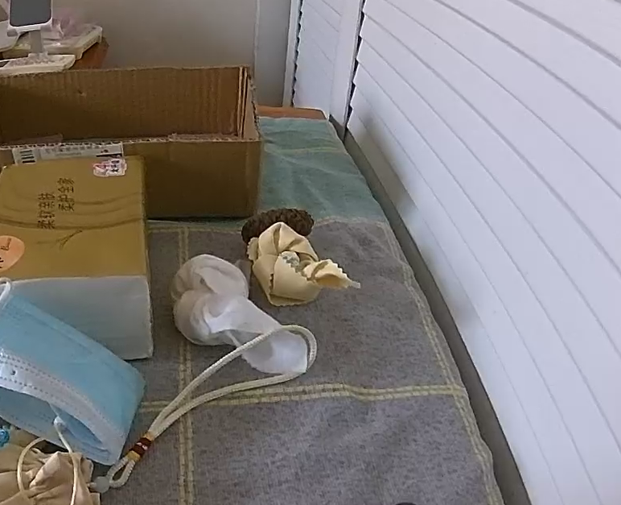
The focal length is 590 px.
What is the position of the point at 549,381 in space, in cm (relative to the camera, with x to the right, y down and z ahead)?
(11.9, 5.7, 27.5)

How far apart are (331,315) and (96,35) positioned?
77.9 centimetres

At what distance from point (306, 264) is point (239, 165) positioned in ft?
0.317

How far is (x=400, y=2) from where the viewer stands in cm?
45.6

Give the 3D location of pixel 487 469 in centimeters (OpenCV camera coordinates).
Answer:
(9.2, 10.3, 27.7)

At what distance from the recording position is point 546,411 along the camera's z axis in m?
0.274

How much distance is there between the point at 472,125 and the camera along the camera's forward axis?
357 millimetres

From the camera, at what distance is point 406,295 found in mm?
377

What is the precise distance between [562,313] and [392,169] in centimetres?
25.0

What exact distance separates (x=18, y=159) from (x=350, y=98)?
343 mm

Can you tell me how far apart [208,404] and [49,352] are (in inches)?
3.30

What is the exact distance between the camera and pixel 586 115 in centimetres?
24.7

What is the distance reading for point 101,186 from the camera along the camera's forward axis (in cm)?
33.3

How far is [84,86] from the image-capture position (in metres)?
0.469

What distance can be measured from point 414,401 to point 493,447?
0.051m

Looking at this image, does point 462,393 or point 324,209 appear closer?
point 462,393

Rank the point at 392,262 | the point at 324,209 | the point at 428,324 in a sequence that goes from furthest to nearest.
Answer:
the point at 324,209, the point at 392,262, the point at 428,324

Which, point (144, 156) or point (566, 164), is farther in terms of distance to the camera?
point (144, 156)

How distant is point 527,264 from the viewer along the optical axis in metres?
0.302

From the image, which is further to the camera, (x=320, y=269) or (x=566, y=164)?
(x=320, y=269)

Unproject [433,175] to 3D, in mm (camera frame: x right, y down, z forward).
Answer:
(87, -55, 417)

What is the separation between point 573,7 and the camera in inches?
9.72

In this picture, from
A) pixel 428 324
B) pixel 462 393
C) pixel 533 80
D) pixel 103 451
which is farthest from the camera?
pixel 428 324
